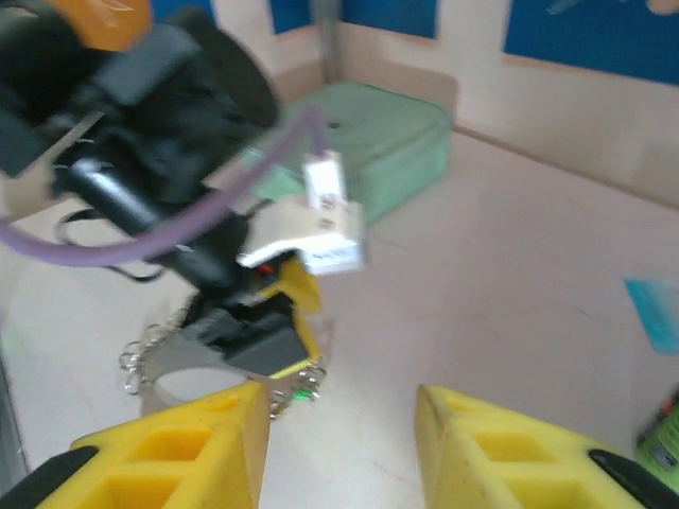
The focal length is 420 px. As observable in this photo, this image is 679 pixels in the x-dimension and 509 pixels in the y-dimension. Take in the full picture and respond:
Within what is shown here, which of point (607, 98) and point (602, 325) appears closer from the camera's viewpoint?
point (602, 325)

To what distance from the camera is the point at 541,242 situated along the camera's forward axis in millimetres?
489

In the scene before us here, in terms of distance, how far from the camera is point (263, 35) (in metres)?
0.799

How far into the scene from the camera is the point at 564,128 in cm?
60.9

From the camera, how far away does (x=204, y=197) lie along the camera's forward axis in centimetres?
22.4

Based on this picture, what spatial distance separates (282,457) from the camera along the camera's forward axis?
33.3 centimetres

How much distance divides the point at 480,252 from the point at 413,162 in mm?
147

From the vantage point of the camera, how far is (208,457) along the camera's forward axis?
62 mm

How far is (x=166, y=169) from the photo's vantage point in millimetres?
201

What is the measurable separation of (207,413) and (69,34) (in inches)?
8.18

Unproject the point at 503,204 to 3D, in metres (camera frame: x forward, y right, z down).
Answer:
(0.553, 0.221, -0.067)

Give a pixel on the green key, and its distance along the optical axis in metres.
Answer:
(306, 395), 0.369 metres

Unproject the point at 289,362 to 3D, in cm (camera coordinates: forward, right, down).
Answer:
(27.9, -3.2, 7.2)

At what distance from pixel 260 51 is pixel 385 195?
475mm

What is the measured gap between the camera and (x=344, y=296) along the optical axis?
457 millimetres

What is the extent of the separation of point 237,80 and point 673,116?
55.9cm

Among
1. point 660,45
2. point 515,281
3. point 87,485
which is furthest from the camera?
point 660,45

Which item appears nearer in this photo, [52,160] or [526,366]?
[52,160]
